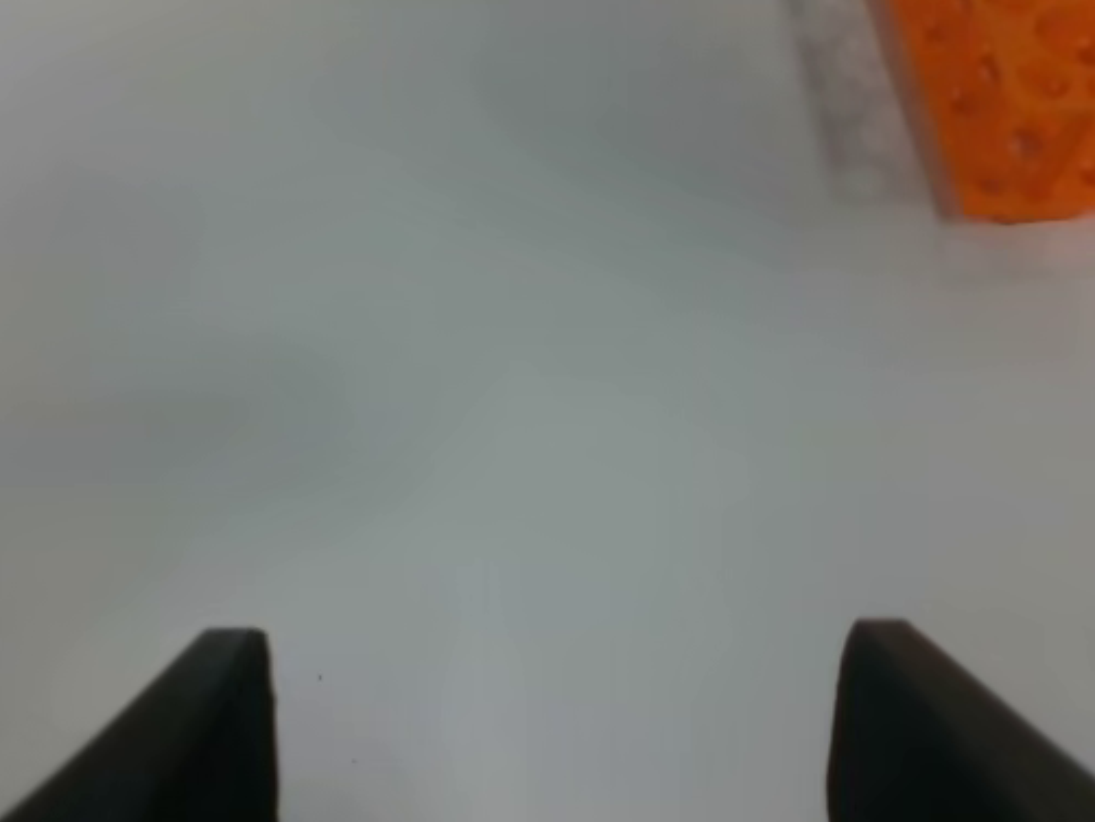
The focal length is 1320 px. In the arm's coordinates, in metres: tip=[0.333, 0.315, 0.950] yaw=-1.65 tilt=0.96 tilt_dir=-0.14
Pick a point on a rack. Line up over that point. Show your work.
Rack: at (1034, 40)
Going straight down, the gripper lands: below the picture
Offset right in the picture ≈ 0.181 m
Offset up in the picture ≈ 0.286 m
Picture right, in the arm's axes = (cos(yaw), sin(yaw)) = (cos(-1.65), sin(-1.65)) = (-0.079, -0.997)
Picture up, in the arm's axes = (-sin(yaw), cos(yaw)) = (0.997, -0.079)
Move = offset right * picture right + offset up * picture up = 0.181 * (-0.079, -0.997) + 0.286 * (0.997, -0.079) = (0.271, -0.203) m
New position = tip + move = (0.333, 0.315) + (0.271, -0.203) = (0.604, 0.112) m
Length of the move = sqrt(0.271^2 + (-0.203)^2) = 0.339 m
Lined up before moving (within 0.02 m)? 0.339 >= 0.02, so no
